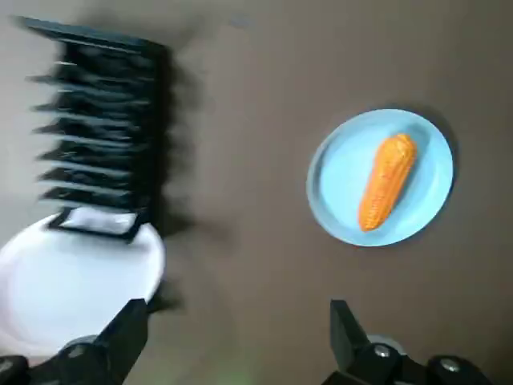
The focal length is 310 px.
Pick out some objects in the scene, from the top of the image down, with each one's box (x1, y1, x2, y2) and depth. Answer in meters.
1. black dish rack: [18, 18, 171, 242]; 0.356 m
2. white plate: [307, 109, 454, 246]; 0.410 m
3. orange corn cob: [358, 134, 417, 232]; 0.362 m
4. white plate: [0, 216, 165, 357]; 0.365 m

